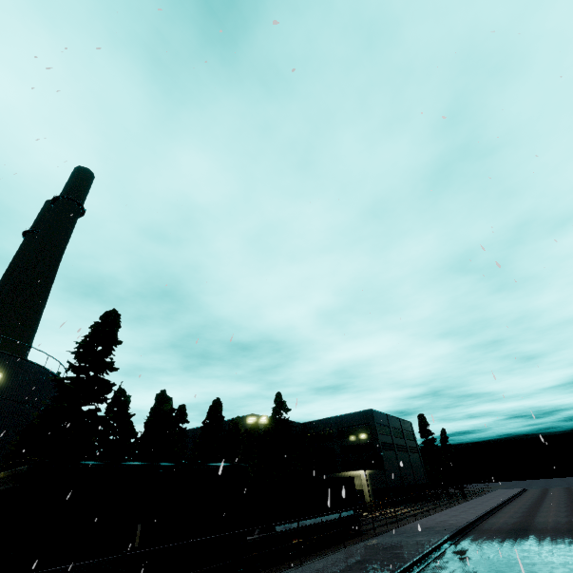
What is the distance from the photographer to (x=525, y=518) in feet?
93.4

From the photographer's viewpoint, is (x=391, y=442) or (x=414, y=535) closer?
(x=414, y=535)

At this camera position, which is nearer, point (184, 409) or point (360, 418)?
point (184, 409)

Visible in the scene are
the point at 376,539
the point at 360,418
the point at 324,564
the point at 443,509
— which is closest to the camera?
the point at 324,564

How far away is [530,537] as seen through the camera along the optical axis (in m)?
20.4

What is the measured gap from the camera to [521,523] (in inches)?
1027

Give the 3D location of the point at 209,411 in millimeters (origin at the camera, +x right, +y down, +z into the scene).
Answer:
(-11256, 18746, 44277)

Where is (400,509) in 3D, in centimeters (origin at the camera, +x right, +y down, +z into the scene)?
(1574, 3120, 4181)

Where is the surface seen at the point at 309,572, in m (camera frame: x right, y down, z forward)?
(1.15, 14.56, 15.22)

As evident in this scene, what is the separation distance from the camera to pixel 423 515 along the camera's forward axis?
34533 mm

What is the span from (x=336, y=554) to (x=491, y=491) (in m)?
73.6

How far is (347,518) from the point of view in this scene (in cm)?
2420

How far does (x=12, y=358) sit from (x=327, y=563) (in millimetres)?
25997

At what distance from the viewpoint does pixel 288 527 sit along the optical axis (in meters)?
19.0

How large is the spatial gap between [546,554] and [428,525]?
1355 cm

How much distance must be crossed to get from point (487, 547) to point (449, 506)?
97.1ft

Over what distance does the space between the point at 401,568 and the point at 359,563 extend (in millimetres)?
2591

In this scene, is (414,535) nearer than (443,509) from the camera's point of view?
Yes

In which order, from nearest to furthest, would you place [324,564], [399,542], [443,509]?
[324,564] < [399,542] < [443,509]

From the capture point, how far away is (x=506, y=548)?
17.9 metres

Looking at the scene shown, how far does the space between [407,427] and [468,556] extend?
6028 centimetres

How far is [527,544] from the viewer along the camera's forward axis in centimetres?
1840

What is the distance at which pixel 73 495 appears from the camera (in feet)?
36.3
